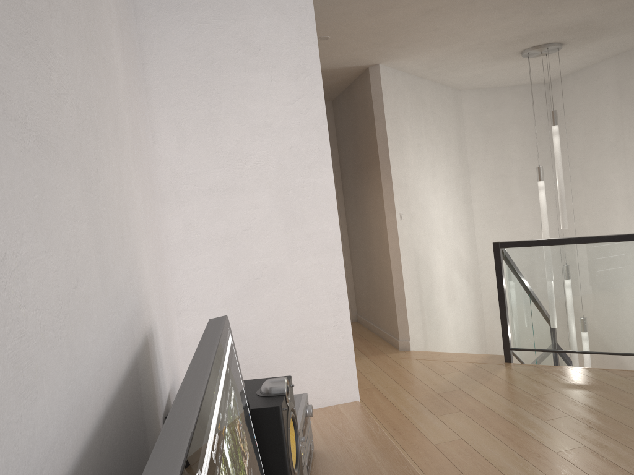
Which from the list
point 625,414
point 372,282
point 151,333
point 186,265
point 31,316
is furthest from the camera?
point 372,282

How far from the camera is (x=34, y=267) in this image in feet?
1.46

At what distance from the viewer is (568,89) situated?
6.78 m

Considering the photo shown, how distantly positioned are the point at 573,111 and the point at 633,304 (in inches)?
139

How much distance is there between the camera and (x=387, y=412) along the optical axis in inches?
149

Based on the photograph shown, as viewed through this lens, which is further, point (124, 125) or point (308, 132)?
point (308, 132)

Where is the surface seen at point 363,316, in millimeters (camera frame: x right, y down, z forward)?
(545, 932, 6485)

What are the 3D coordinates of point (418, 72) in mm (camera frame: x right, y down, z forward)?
(1030, -1685, 5587)

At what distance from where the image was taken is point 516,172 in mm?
7115

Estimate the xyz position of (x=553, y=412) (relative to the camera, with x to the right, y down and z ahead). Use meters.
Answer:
(1.49, 1.10, 3.46)

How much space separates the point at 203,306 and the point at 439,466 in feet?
5.93

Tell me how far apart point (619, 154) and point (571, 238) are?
2587 millimetres

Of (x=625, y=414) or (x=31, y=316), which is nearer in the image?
(x=31, y=316)

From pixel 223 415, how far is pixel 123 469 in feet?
0.45

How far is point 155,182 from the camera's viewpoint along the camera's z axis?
1.73 metres

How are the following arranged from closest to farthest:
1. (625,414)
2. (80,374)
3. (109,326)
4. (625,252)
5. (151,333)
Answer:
(80,374), (109,326), (151,333), (625,414), (625,252)

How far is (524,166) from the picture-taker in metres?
7.13

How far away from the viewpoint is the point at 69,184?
596mm

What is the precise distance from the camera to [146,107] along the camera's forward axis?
1748 millimetres

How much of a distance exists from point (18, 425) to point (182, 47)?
167 cm

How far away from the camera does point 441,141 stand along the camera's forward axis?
6255mm

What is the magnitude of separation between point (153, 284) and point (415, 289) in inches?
171

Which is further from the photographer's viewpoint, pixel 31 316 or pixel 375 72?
pixel 375 72
